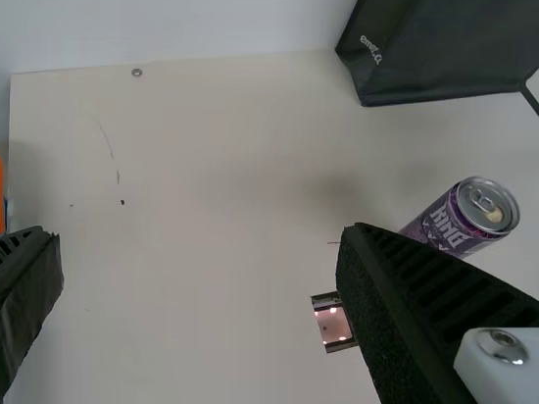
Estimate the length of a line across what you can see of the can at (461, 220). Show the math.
Actual size: about 5.4 cm
Endpoints: (441, 196), (483, 247)
Size in the image = sqrt((483 - 441)^2 + (247 - 196)^2) = 66 px
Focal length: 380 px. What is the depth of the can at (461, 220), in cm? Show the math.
Distance = focal length * actual size / size in the image = 380 * 5.4 / 66 = 31.1 cm
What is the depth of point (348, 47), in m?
0.563
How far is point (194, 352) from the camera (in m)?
0.382
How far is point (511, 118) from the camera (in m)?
0.576
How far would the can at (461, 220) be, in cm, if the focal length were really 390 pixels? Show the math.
Distance = focal length * actual size / size in the image = 390 * 5.4 / 66 = 31.9 cm
